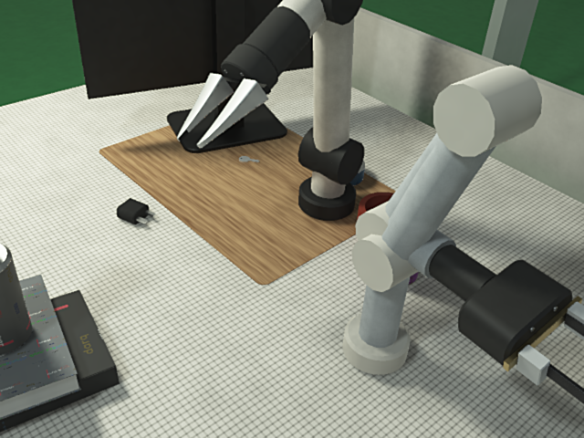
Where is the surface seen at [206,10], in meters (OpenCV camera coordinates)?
(-0.156, -0.381, 1.140)

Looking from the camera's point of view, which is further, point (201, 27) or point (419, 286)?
point (201, 27)

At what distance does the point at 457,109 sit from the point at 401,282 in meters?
0.254

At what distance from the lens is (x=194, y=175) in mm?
1150

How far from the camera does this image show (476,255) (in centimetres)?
100.8

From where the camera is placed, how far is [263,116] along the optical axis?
4.359 ft

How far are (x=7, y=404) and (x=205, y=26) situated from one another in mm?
750

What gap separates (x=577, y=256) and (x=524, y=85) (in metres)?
0.571

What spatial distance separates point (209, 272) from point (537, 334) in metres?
0.499

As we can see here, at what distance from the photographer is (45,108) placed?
133.4 centimetres

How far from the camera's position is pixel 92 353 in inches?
30.08

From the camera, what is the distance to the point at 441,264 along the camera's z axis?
0.667m

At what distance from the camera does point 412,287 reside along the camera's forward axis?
938mm

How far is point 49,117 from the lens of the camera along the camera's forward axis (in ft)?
4.275

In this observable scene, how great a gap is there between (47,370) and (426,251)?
44.4 cm

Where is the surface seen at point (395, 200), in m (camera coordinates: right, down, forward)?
(0.113, -0.020, 0.682)

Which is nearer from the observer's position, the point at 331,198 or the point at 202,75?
the point at 331,198

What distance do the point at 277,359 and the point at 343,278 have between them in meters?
0.187

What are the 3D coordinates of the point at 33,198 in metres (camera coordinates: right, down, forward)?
(-0.444, -0.035, 1.071)

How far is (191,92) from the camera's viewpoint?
4.686 feet

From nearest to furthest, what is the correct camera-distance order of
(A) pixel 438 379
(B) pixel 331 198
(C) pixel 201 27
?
(A) pixel 438 379 → (B) pixel 331 198 → (C) pixel 201 27

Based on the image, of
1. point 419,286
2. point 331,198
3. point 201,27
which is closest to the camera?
point 419,286

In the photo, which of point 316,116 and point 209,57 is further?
point 209,57
